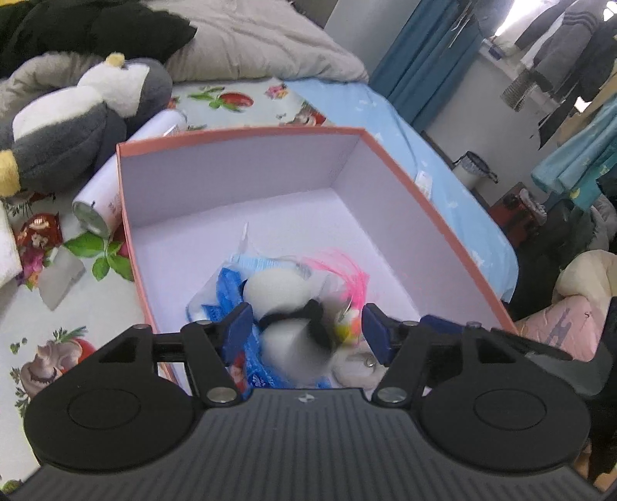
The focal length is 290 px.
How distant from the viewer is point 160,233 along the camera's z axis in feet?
0.980

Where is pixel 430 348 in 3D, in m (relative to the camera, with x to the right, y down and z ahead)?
(0.038, 0.033, 0.080)

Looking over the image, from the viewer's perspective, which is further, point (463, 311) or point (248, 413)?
point (463, 311)

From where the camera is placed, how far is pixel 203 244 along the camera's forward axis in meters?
0.313

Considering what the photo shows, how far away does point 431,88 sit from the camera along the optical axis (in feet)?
5.902

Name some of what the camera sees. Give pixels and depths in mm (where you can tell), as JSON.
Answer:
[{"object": "white can", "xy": [104, 200], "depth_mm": 240}, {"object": "panda plush", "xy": [285, 305]}]

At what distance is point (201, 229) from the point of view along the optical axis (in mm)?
322

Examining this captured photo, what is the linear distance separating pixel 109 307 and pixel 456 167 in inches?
83.42

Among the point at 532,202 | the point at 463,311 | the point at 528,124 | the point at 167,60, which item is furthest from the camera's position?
the point at 528,124

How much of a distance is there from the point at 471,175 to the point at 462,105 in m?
0.593

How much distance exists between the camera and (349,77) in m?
0.760

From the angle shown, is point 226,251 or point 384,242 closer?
point 226,251

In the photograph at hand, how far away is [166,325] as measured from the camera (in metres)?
0.247

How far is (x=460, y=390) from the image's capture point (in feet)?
0.178

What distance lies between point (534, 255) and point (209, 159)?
1600 millimetres

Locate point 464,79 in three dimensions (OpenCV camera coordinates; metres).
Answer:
(1.183, -1.238, 1.694)

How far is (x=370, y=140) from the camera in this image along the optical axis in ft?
1.164

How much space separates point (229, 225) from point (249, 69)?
0.409 m
